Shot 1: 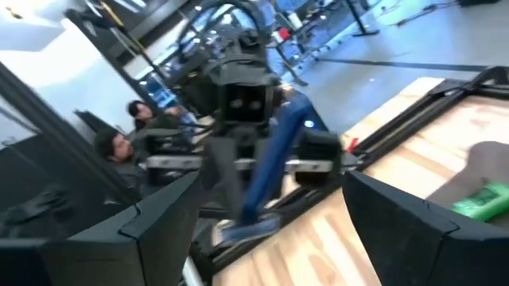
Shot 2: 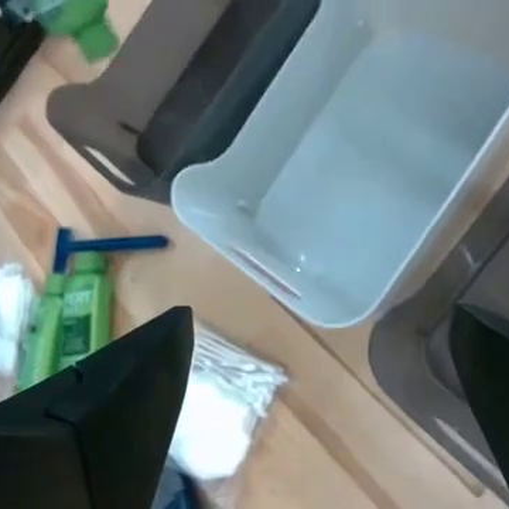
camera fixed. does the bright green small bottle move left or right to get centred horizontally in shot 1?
left
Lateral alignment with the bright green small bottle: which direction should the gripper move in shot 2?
left
